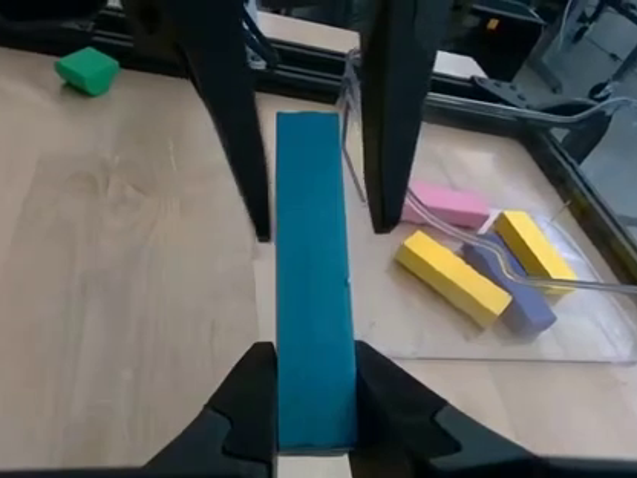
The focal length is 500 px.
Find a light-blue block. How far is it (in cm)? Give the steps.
Pixel: (314, 334)
Endpoints: (278, 283), (348, 282)
Size in pixels = √((348 - 278)² + (283 - 282)²) = 70 px
Real size ≈ 1.4 cm
Depth = focal length × real size / size in pixels = 500 × 1.4 / 70 = 10.0 cm
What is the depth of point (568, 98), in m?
0.500
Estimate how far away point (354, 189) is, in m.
0.383
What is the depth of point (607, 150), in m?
0.487
